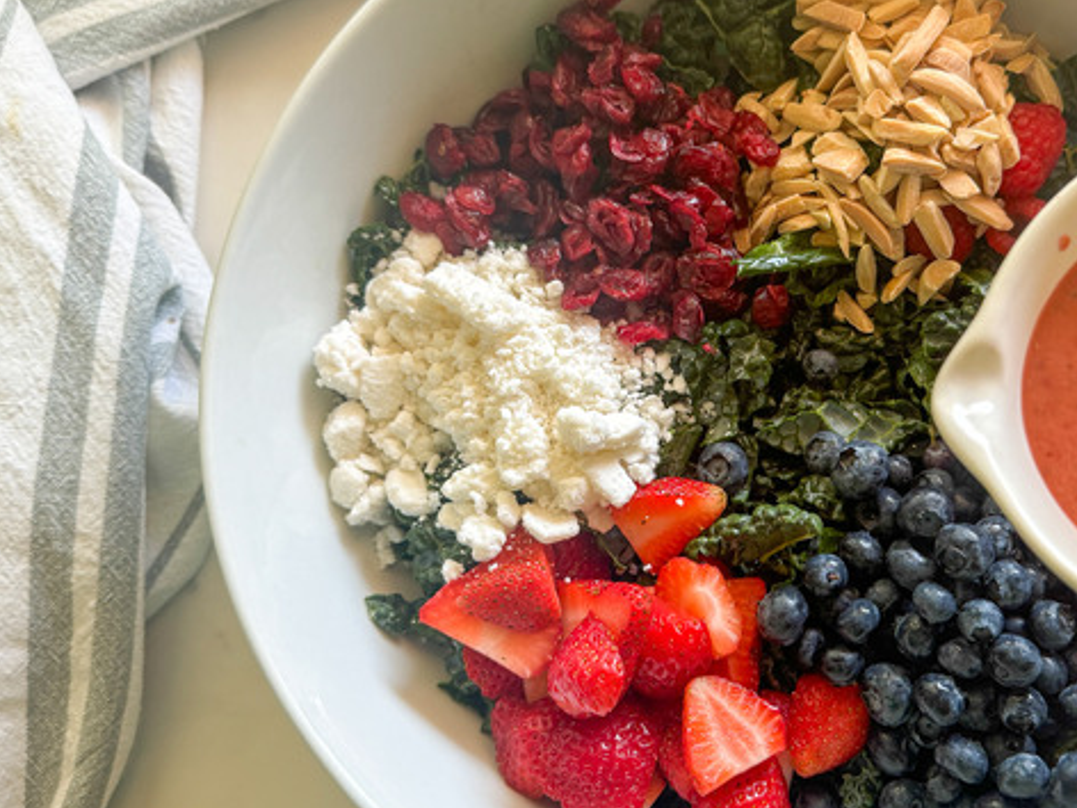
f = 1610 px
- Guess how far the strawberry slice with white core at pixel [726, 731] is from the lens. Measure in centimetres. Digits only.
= 34.9
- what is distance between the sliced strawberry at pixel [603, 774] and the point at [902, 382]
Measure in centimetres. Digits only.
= 11.1
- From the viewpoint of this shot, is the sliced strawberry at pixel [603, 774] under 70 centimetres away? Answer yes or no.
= Yes.
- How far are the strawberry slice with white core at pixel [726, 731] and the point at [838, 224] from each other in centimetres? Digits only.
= 11.6
